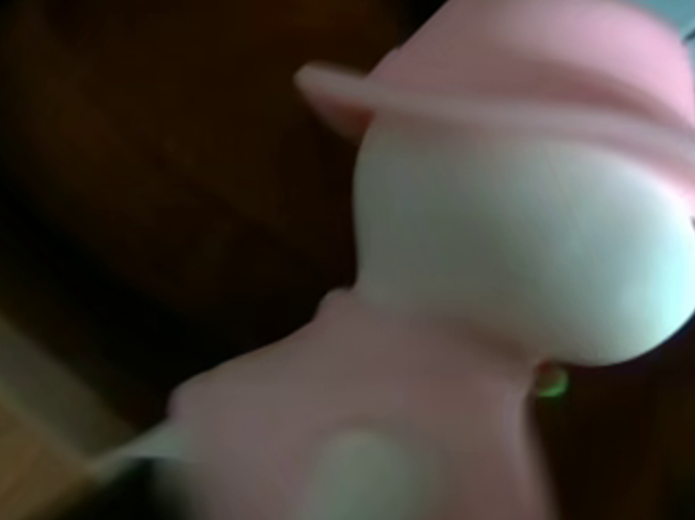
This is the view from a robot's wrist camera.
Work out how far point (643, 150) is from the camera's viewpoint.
84 mm
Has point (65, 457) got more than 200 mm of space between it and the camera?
nope
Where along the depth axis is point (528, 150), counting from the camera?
86 mm
